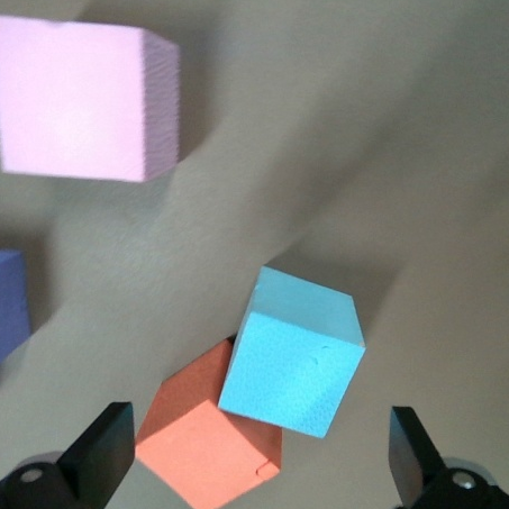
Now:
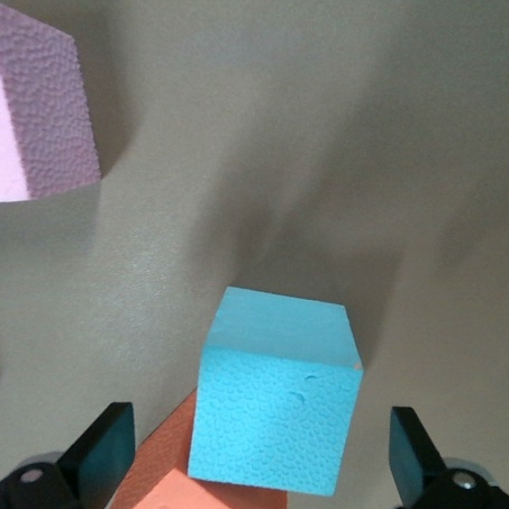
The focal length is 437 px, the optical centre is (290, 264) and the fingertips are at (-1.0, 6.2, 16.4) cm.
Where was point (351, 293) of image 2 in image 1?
[358, 288]
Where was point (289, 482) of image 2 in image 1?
[293, 423]
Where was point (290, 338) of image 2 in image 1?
[312, 316]
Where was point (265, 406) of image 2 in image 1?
[287, 363]
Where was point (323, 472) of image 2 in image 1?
[319, 419]
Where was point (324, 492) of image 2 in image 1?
[317, 434]
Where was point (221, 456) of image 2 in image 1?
[246, 396]
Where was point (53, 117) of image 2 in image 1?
[162, 115]
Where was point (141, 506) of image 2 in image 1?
[174, 424]
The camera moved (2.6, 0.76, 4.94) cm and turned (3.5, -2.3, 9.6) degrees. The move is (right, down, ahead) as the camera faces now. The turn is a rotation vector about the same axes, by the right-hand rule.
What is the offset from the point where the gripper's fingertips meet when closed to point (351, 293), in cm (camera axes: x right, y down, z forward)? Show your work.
In image 1: (358, 288)
Lens distortion: small
With the camera's turn undone = (358, 288) rotated by (-3.5, 2.3, -9.6) degrees = (382, 302)
Disparity in x = 382 − 351 = 31 px
Pixels from centre = 382 − 290 = 92 px
Depth = (focal length × move right − pixels from centre × move ahead) ÷ disparity = (437 × 2.6 − 92 × 4.94) ÷ 31 = (1136.2 − 454.48) ÷ 31 = 681.72 ÷ 31 = 22.0 cm
Right of the camera = (x − centre x) × depth ÷ focal length = (351 − 290) × 22.0 ÷ 437 = 3.1 cm
Down from the camera = (y − centre y) × depth ÷ focal length = (293 − 264) × 22.0 ÷ 437 = 1.5 cm
From the fingertips = (right, down, depth) − fingertips = (3.1, 1.5, 22.0) − (-1.0, 6.2, 16.4) = (4.1, -4.7, 5.6) cm
Between the fingers? no
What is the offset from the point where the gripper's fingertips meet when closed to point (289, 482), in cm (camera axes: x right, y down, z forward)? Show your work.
In image 1: (293, 423)
Lens distortion: small
With the camera's turn undone = (293, 423) rotated by (-3.5, 2.3, -9.6) degrees = (340, 450)
Disparity in x = 340 − 289 = 51 px
Pixels from centre = 340 − 290 = 50 px
Depth = (focal length × move right − pixels from centre × move ahead) ÷ disparity = (437 × 2.6 − 50 × 4.94) ÷ 51 = (1136.2 − 247) ÷ 51 = 889.2 ÷ 51 = 17.4 cm
Right of the camera = (x − centre x) × depth ÷ focal length = (289 − 290) × 17.4 ÷ 437 = 0.0 cm
Down from the camera = (y − centre y) × depth ÷ focal length = (482 − 264) × 17.4 ÷ 437 = 8.7 cm
From the fingertips = (right, down, depth) − fingertips = (0.0, 8.7, 17.4) − (-1.0, 6.2, 16.4) = (1.0, 2.5, 1.0) cm
Between the fingers? no
